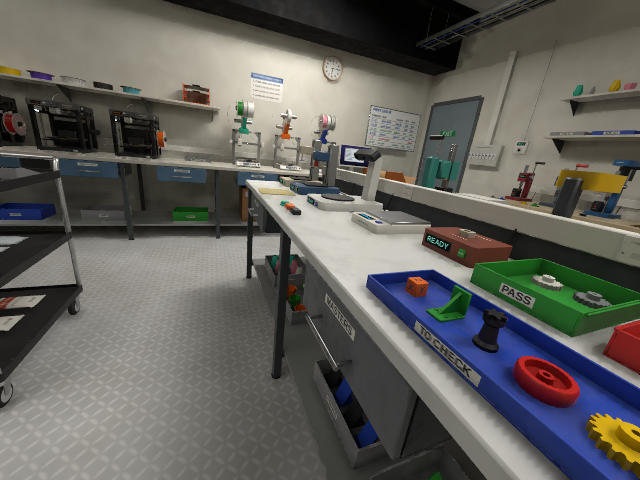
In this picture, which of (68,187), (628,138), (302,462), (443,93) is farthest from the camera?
(443,93)

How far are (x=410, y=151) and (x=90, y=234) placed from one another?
469.4cm

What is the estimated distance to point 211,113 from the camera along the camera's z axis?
11.082 feet

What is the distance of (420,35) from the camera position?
3.581 m

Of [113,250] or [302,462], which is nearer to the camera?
[302,462]

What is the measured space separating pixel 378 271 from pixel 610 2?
3802 millimetres

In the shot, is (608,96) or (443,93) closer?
(608,96)

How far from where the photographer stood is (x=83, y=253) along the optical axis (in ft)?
8.020

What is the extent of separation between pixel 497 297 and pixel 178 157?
378.4cm

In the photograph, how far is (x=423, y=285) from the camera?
530mm

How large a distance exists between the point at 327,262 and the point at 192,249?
8.329 feet

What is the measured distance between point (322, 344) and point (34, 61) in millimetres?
4132

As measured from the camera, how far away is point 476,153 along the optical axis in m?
3.580

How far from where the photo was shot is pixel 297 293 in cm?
182.8

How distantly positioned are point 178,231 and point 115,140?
3.731ft

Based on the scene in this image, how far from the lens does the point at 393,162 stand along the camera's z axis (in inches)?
180.53

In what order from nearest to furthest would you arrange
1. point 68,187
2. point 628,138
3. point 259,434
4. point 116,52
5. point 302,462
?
point 302,462
point 259,434
point 628,138
point 116,52
point 68,187

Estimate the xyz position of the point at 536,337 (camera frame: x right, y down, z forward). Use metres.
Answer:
(0.345, 0.156, 0.421)

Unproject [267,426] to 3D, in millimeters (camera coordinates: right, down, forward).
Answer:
(-221, 785, 1109)

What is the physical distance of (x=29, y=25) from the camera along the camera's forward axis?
2589 mm

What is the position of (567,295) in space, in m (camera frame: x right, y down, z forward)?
(0.583, 0.131, 0.621)

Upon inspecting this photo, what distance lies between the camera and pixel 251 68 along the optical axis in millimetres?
3375

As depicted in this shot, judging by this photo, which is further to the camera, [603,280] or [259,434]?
[259,434]
